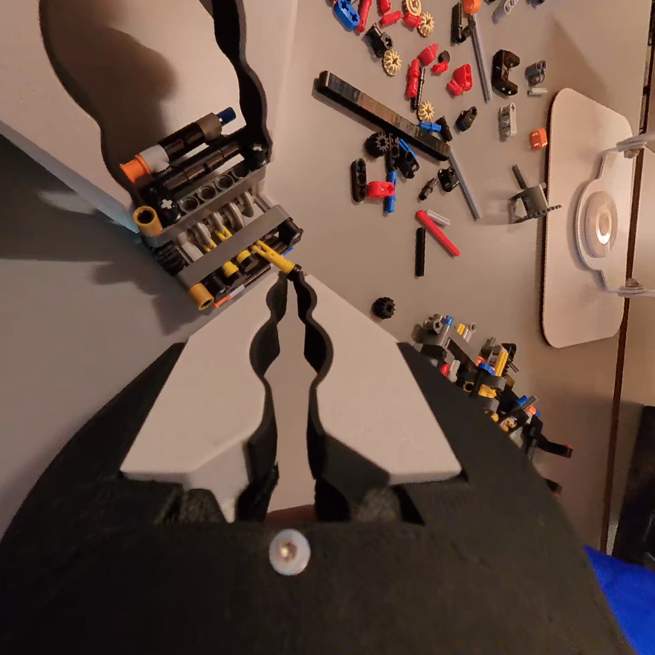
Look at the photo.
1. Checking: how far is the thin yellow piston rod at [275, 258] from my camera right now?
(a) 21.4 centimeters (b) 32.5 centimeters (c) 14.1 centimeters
c
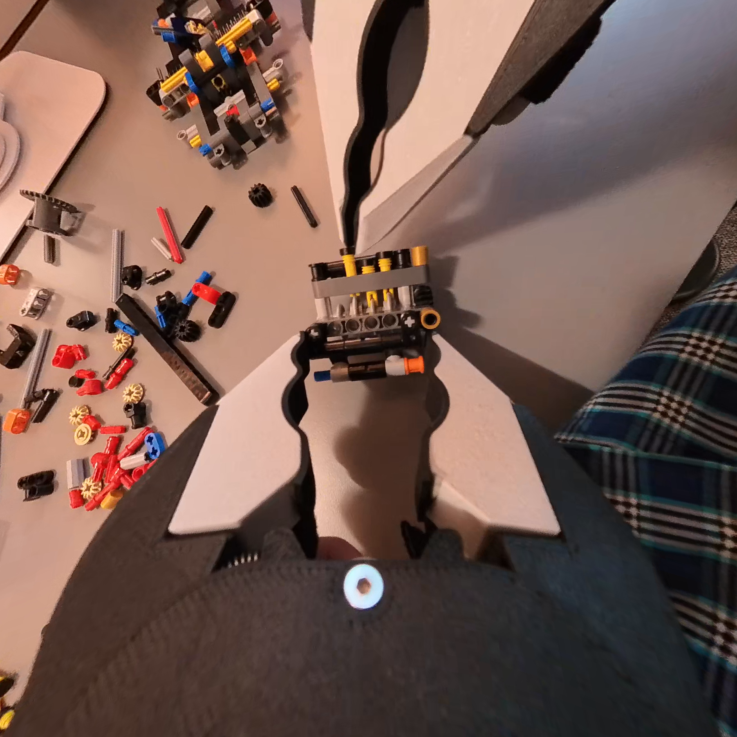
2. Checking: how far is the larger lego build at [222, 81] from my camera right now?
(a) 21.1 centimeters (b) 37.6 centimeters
a
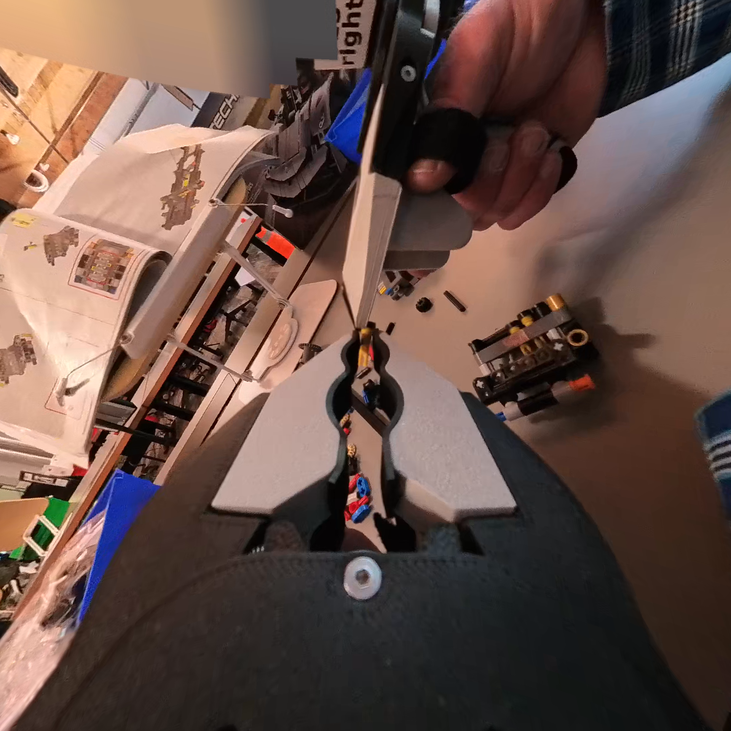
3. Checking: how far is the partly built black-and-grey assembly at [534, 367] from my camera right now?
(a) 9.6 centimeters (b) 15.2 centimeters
b
